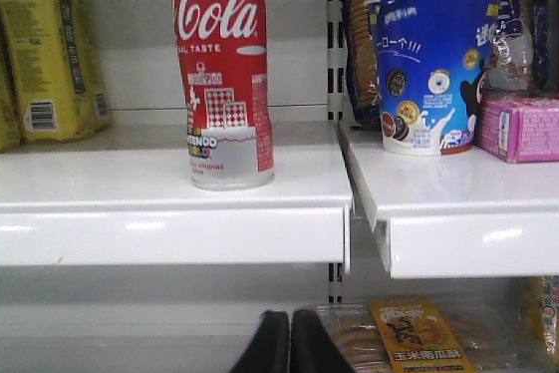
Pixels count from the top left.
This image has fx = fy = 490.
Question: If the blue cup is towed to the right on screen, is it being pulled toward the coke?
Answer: no

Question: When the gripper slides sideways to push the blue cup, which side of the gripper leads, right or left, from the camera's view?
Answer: right

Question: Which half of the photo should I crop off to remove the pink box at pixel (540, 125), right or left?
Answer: right

